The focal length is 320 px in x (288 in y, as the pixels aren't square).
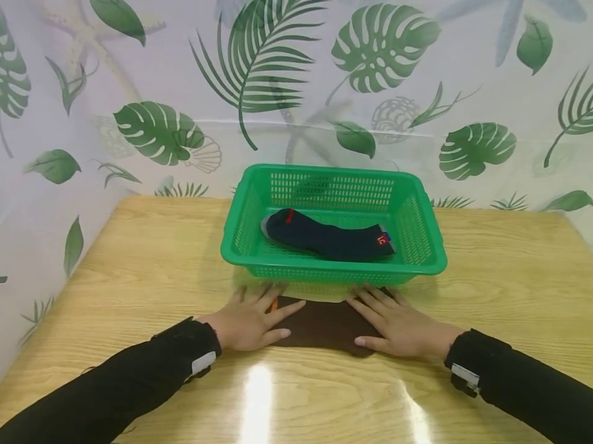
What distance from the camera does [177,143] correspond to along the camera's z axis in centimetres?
61.0

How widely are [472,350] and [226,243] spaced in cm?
36.8

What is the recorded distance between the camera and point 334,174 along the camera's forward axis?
0.652 metres

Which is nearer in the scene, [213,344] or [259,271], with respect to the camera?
[213,344]

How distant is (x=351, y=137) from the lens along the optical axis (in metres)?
0.579

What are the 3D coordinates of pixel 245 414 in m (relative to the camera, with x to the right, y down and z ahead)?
(-0.065, 0.273, 0.415)

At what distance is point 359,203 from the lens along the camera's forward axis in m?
0.686

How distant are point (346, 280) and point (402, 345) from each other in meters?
0.160

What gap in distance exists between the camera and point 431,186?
0.675 meters

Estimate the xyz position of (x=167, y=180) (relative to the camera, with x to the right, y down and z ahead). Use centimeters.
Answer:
(-26.9, -9.7, 69.3)

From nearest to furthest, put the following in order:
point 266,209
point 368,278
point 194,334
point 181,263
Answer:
point 194,334 → point 368,278 → point 181,263 → point 266,209

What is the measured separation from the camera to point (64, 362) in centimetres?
47.1

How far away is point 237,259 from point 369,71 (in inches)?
15.01

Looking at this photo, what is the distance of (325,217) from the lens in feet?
2.211

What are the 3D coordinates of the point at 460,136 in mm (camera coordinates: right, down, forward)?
(304, -176, 570)

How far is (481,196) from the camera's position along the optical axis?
0.690 meters

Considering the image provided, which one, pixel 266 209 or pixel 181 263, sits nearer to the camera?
pixel 181 263

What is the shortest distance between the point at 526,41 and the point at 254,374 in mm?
655

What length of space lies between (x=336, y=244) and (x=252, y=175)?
8.64 inches

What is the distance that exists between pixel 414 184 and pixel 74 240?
61.6 cm

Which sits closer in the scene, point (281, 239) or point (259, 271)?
point (259, 271)

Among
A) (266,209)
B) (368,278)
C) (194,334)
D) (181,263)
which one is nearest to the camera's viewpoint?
(194,334)

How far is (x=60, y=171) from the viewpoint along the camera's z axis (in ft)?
1.679
